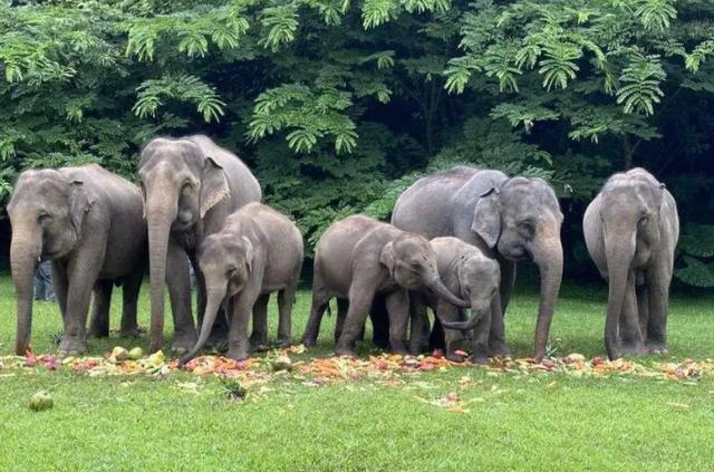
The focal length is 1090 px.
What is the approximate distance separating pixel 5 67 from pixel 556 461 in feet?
50.5

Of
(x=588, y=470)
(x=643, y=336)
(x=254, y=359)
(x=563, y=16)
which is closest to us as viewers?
(x=588, y=470)

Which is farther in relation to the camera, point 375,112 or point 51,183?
point 375,112

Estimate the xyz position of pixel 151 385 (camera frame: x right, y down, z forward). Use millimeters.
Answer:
(-1493, 1084, 7902)

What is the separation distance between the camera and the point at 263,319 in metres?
10.8

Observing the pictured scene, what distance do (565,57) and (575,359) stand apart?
825cm

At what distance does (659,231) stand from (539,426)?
15.2ft

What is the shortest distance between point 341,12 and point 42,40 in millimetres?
5182

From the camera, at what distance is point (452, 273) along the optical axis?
399 inches

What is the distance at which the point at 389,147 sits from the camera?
20.1 meters

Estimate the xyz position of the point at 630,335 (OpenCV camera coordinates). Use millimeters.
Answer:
(2760, 1001, 10977)

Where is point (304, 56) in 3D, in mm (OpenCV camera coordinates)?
(-958, -3246, 19688)

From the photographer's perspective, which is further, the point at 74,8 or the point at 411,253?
the point at 74,8

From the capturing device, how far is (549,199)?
1039 cm

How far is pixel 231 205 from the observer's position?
11.2 metres

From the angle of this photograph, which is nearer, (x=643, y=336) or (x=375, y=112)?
(x=643, y=336)

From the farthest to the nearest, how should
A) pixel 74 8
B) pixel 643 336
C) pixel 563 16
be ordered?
pixel 74 8
pixel 563 16
pixel 643 336

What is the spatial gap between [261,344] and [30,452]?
4713mm

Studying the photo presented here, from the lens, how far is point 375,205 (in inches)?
687

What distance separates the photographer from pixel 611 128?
678 inches

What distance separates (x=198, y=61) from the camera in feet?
65.4

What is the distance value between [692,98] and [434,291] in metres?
12.3

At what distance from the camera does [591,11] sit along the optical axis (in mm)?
17828
